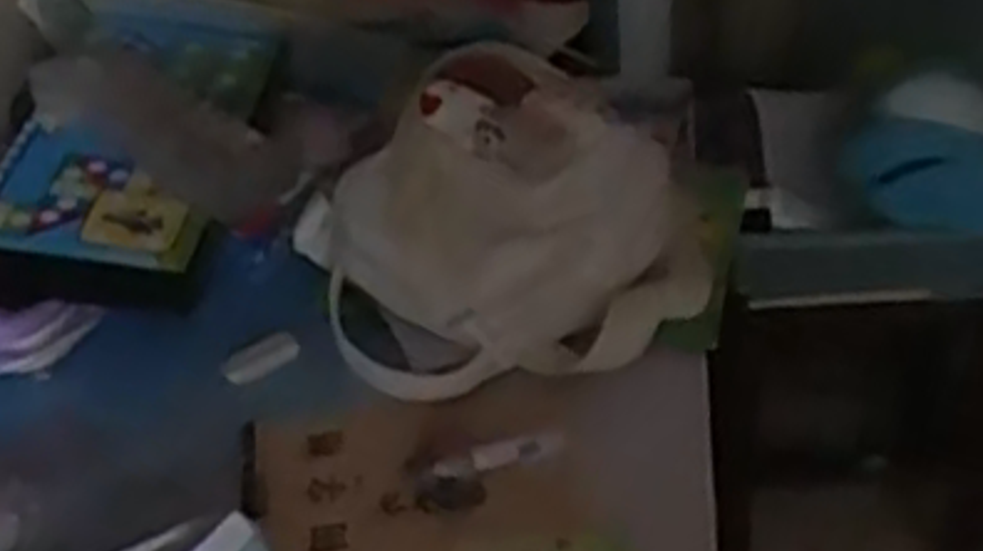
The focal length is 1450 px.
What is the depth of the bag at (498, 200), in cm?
95.1
